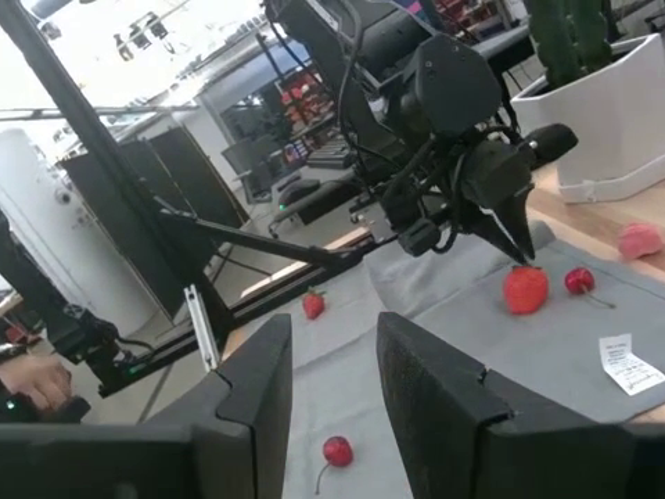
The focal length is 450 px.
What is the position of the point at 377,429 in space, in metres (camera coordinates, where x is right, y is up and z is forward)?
(0.038, -0.155, 0.392)

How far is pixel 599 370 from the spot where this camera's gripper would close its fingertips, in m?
0.303

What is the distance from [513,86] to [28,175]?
12.209 feet

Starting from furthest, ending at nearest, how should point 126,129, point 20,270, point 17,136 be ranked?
1. point 126,129
2. point 17,136
3. point 20,270

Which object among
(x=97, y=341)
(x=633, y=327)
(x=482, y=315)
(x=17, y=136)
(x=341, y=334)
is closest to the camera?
(x=633, y=327)

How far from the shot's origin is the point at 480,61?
0.351 m

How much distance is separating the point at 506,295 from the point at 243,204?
4.517 meters

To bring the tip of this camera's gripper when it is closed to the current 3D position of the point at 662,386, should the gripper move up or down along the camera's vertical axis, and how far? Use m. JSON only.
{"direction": "down", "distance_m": 0.068}

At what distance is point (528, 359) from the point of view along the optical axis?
0.379 meters

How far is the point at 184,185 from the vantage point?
4.299 meters

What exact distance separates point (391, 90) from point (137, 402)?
618 mm

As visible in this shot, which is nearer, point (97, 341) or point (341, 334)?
point (341, 334)

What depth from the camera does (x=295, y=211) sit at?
1097 mm

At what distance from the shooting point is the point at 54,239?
142.15 inches

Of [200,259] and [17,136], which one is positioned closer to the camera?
[200,259]

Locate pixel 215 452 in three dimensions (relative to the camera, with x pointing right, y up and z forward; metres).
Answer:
(-0.011, -0.018, 0.040)

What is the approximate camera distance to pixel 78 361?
763 mm

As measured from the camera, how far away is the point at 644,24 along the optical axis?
4122mm

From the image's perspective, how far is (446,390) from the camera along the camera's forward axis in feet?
0.227

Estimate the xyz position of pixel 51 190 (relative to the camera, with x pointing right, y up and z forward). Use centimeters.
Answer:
(-239.9, 50.5, 362.8)

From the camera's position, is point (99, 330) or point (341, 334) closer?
point (341, 334)

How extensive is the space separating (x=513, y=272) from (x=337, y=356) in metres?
0.211

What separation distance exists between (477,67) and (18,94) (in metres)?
4.165

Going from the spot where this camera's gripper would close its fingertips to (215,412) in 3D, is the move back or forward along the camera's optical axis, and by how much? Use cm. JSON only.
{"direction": "back", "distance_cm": 5.0}

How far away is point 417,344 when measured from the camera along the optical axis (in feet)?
0.286

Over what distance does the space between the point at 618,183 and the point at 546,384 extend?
0.279 m

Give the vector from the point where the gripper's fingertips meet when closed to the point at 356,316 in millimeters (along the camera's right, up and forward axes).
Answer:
(29, -68, 477)
